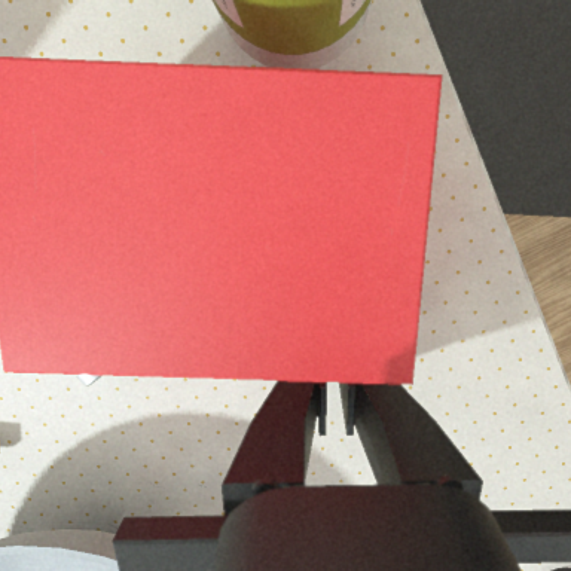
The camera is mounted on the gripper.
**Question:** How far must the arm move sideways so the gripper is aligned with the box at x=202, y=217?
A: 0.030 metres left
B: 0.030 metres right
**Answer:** A: 0.030 metres left

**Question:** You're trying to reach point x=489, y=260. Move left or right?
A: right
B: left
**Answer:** A: right

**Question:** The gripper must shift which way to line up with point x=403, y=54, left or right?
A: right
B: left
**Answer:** A: right

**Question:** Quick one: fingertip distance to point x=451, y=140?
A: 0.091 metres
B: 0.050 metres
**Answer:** A: 0.091 metres

